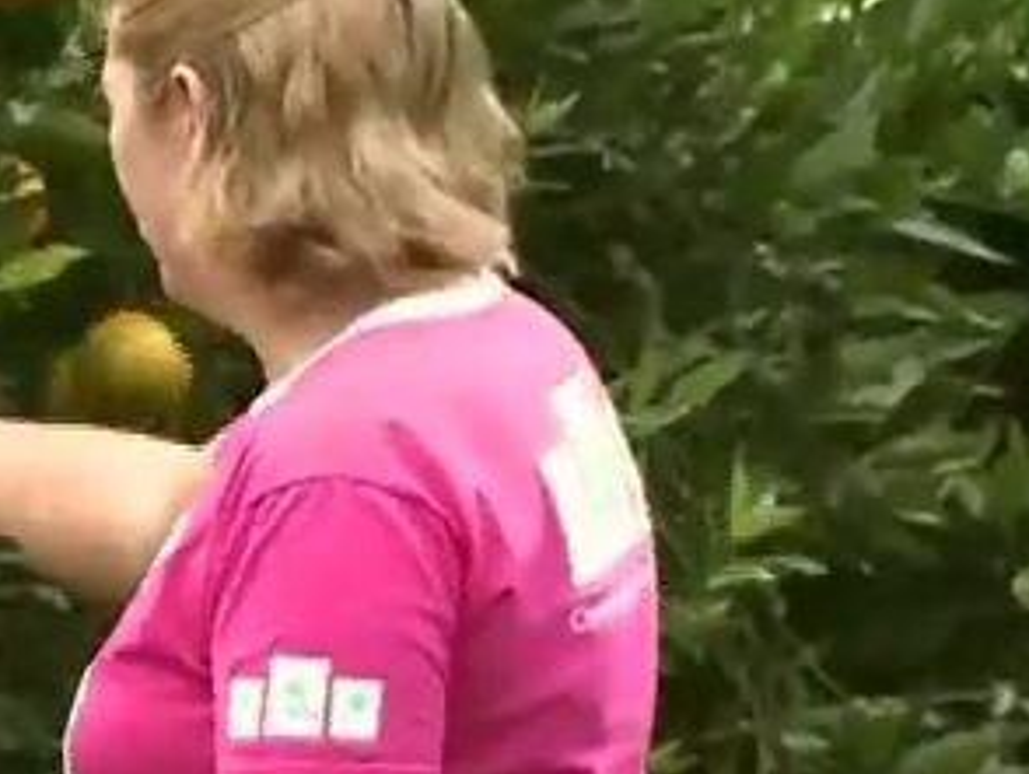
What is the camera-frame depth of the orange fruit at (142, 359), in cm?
693.0
